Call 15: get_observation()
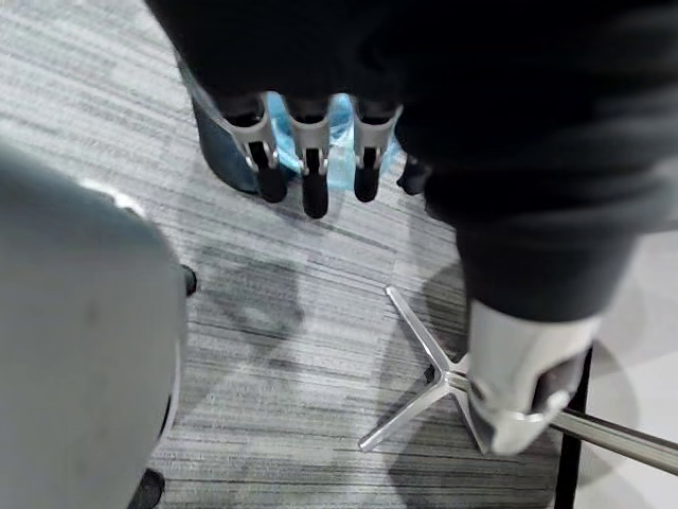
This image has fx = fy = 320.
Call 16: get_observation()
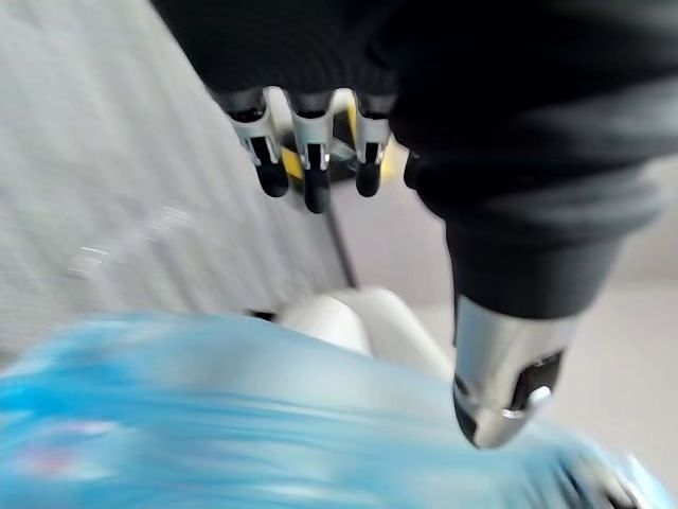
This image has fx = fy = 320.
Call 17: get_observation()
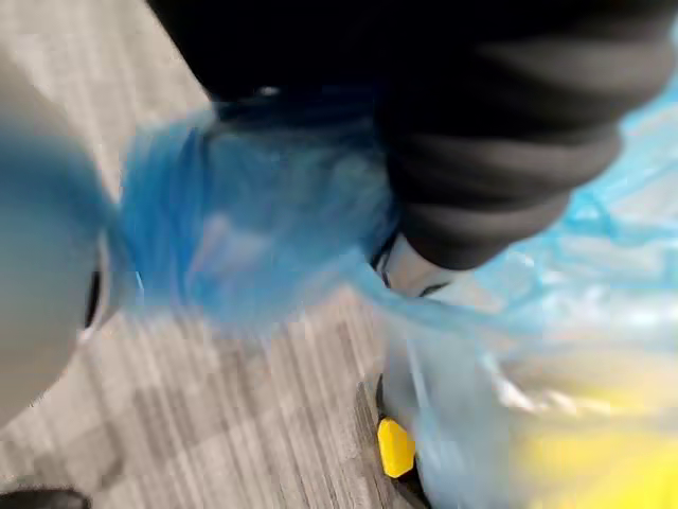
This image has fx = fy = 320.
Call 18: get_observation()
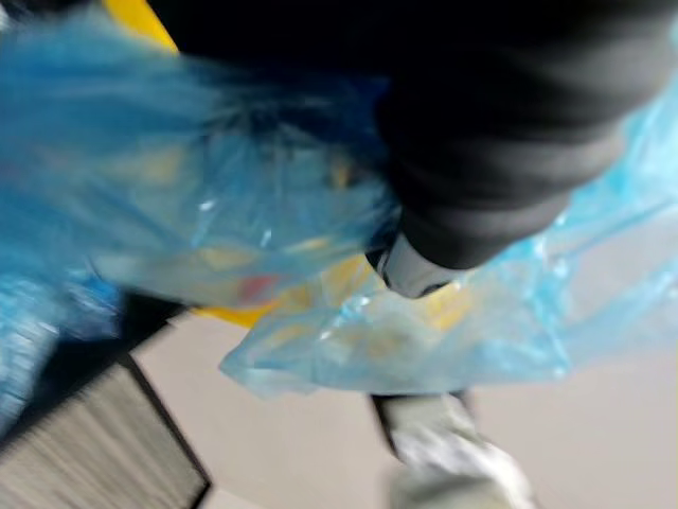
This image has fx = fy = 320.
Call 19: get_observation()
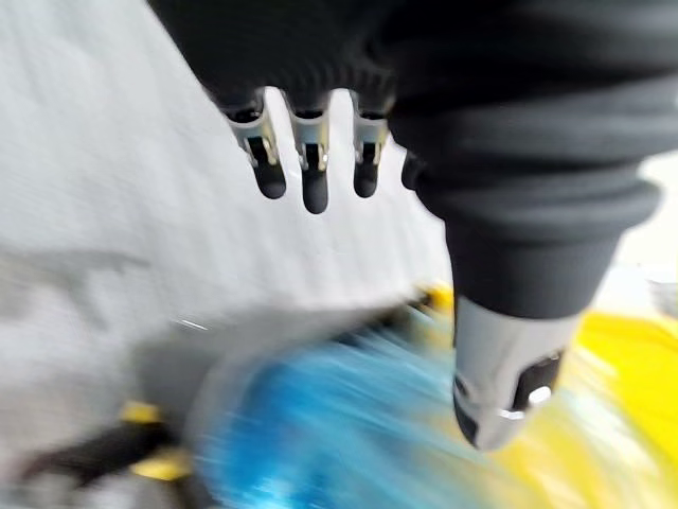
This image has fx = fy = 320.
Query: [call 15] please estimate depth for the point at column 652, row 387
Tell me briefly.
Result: 0.667 m.
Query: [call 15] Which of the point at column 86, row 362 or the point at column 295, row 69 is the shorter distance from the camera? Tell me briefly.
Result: The point at column 295, row 69, by the look of it.
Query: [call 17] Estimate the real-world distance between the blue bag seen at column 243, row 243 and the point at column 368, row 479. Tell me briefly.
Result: Looks like 0.759 m.
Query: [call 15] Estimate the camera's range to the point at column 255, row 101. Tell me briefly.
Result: Depth: 0.111 m.
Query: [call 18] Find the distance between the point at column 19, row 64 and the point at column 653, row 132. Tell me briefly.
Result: Roughly 0.230 m in a straight line.
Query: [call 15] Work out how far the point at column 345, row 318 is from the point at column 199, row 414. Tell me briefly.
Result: They're about 0.291 m apart.
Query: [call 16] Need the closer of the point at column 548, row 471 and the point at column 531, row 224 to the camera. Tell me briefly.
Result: It looks like the point at column 531, row 224 is nearer.
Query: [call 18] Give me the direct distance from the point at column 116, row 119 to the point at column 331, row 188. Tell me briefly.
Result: Best guess: 0.070 m.
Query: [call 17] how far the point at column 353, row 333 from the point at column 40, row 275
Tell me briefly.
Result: The distance is about 0.603 m.
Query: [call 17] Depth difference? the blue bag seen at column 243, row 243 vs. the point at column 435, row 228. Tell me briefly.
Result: Around 0.035 m, I think.
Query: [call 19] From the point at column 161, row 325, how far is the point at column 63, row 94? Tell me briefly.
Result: Roughly 0.363 m in a straight line.
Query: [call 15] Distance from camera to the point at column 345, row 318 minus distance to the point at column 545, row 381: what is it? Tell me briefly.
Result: Around 0.551 m, I think.
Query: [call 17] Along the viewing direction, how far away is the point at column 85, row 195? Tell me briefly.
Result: 0.129 m.
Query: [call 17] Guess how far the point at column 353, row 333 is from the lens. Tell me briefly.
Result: The camera is 0.689 m from the point at column 353, row 333.
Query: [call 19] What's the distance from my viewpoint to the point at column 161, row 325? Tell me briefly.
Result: Roughly 0.507 m from the viewpoint.
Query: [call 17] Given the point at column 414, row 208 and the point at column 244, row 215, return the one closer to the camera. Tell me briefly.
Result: The point at column 414, row 208 is nearer the lens.
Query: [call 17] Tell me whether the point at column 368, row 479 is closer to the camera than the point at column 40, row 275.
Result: Nope.
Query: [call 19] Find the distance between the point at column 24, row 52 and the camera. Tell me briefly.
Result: About 0.425 m.
